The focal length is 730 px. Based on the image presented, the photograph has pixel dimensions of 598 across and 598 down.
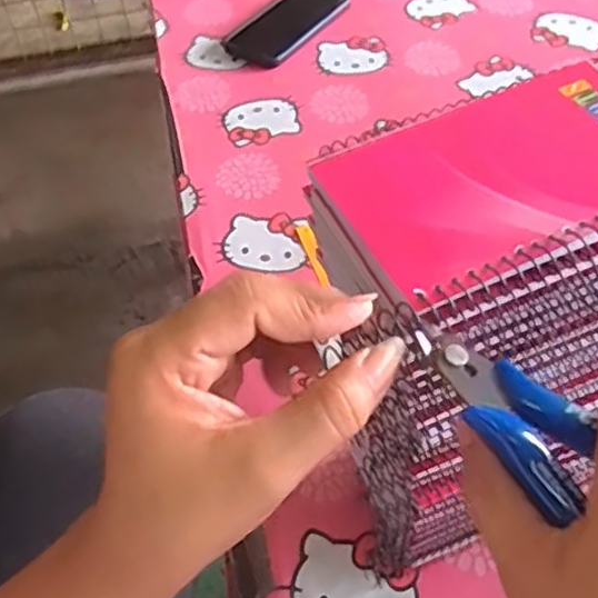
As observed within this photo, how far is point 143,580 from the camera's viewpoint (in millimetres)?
227

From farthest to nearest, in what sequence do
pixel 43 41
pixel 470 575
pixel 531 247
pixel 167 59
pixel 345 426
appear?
pixel 43 41 > pixel 167 59 > pixel 470 575 > pixel 531 247 > pixel 345 426

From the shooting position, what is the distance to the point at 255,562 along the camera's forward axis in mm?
458

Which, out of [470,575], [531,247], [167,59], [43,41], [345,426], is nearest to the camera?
[345,426]

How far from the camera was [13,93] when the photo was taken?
1.542 m

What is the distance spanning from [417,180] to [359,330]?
0.066 m

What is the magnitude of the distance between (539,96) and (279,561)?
31.7cm

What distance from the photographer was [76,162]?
163.9 centimetres

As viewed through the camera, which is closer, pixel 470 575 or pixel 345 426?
pixel 345 426

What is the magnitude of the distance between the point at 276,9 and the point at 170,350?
2.567ft

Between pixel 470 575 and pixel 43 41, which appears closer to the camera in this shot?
pixel 470 575

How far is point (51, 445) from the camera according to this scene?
38.5 cm

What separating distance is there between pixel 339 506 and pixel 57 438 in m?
0.198

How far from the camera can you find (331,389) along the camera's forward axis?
0.222 metres

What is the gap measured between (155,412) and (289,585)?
281mm

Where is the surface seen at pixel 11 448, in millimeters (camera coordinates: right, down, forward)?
(-160, 83, 394)

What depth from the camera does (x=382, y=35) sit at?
0.881 metres

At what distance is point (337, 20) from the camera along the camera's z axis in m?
0.892

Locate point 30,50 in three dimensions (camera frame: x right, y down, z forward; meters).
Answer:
(-0.569, -0.521, 1.563)

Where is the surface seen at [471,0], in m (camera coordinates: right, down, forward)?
(0.205, -0.354, 0.901)

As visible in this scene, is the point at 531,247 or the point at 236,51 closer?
the point at 531,247

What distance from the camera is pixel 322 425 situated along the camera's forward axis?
21.9cm

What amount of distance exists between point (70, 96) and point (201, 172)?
0.973m
